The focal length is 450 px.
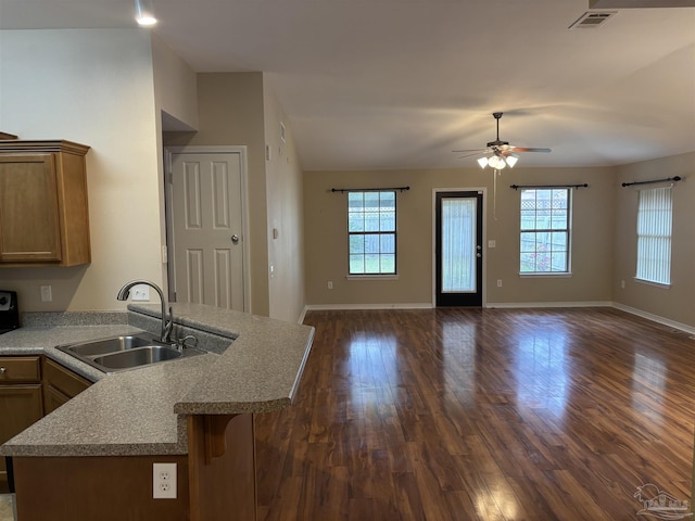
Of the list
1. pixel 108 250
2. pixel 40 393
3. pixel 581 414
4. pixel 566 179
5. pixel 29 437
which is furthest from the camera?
pixel 566 179

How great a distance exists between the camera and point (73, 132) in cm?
280

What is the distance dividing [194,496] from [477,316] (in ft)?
20.8

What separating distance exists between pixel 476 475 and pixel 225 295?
2.37 m

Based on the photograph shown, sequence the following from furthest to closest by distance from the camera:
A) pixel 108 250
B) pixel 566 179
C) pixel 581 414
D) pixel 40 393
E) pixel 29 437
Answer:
pixel 566 179, pixel 581 414, pixel 108 250, pixel 40 393, pixel 29 437

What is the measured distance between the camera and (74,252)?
8.82 feet

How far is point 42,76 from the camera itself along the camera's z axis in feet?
9.11

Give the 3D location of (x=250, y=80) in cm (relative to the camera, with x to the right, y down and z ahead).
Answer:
(-80, -147, 368)

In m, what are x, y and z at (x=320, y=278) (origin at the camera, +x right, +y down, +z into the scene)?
(-0.46, 0.31, 7.79)

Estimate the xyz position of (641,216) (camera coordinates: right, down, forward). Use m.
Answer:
(4.56, -0.68, 6.98)

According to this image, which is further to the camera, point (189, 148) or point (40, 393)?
point (189, 148)

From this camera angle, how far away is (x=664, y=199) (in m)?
6.44

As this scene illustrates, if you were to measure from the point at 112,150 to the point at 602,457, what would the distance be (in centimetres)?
362

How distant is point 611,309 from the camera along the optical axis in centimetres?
750

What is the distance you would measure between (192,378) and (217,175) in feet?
7.49

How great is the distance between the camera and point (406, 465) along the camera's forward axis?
9.06ft

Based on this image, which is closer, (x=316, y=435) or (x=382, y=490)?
(x=382, y=490)

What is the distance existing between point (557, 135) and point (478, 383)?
391 cm

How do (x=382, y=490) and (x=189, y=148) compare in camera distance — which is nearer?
(x=382, y=490)

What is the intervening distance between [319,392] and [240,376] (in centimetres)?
268

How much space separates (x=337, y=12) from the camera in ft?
8.81

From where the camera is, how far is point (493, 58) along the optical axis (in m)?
3.48

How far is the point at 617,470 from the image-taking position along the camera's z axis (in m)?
2.67
